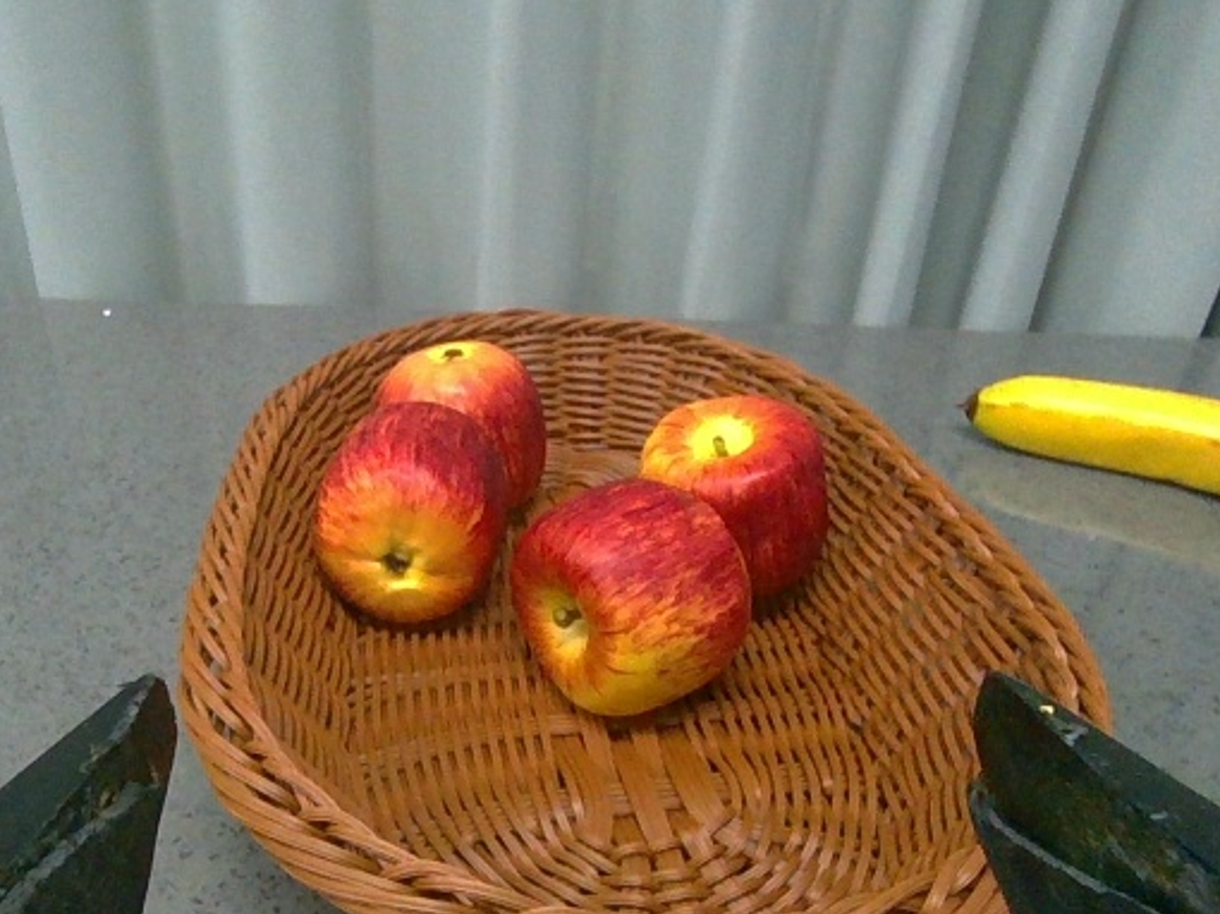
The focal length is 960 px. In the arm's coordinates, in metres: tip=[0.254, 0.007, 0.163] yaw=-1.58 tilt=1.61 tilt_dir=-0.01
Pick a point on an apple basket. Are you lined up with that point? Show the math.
Apple basket: pixel (721, 864)
Spot straight below the gripper: below the picture
Offset right in the picture ≈ 0.058 m
Offset up in the picture ≈ 0.093 m
Picture right, in the arm's axes = (cos(yaw), sin(yaw)) = (cos(-1.58), sin(-1.58)) = (-0.009, -1.000)
Picture up, in the arm's axes = (-sin(yaw), cos(yaw)) = (1.000, -0.009)
Move = offset right × picture right + offset up × picture up = 0.058 × (-0.009, -1.000) + 0.093 × (1.000, -0.009) = (0.092, -0.059) m
Goal = tip + move = (0.254, 0.007) + (0.092, -0.059) = (0.346, -0.052) m
Length of the move = √(0.092² + (-0.059)²) = 0.109 m
Lined up (within 0.02 m)? 0.109 ≥ 0.02, so no
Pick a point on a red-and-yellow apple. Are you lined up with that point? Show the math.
Red-and-yellow apple: pixel (747, 453)
Spot straight below the gripper: below the picture
Offset right in the picture ≈ 0.083 m
Offset up in the picture ≈ 0.203 m
Picture right, in the arm's axes = (cos(yaw), sin(yaw)) = (cos(-1.58), sin(-1.58)) = (-0.009, -1.000)
Picture up, in the arm's axes = (-sin(yaw), cos(yaw)) = (1.000, -0.009)
Move = offset right × picture right + offset up × picture up = 0.083 × (-0.009, -1.000) + 0.203 × (1.000, -0.009) = (0.202, -0.085) m
Goal = tip + move = (0.254, 0.007) + (0.202, -0.085) = (0.456, -0.078) m
Length of the move = √(0.202² + (-0.085)²) = 0.219 m
Lined up (within 0.02 m)? 0.219 ≥ 0.02, so no
